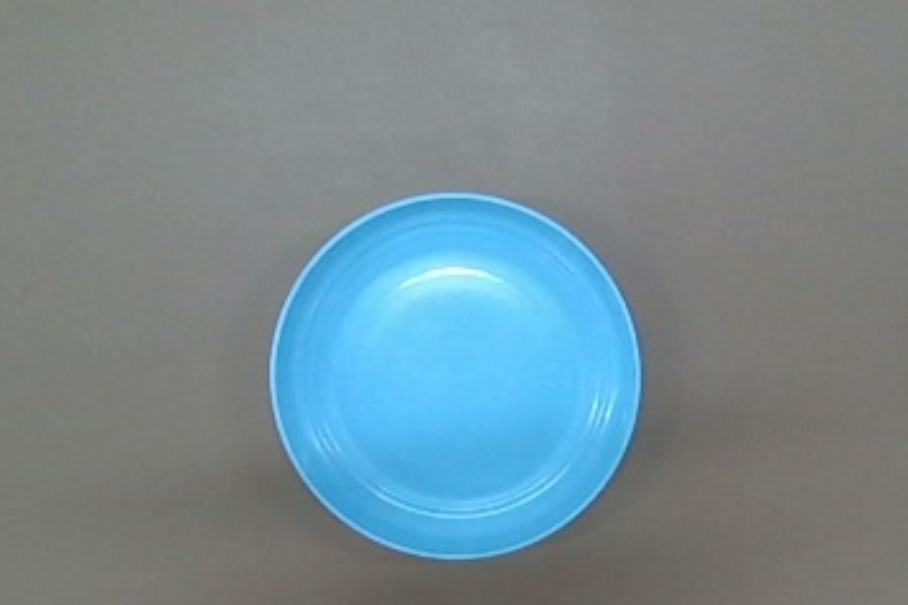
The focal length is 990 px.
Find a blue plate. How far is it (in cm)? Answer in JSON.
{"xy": [454, 352], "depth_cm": 54.3}
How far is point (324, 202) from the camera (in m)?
0.53
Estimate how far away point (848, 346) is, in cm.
56.0
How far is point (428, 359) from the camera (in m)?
0.54
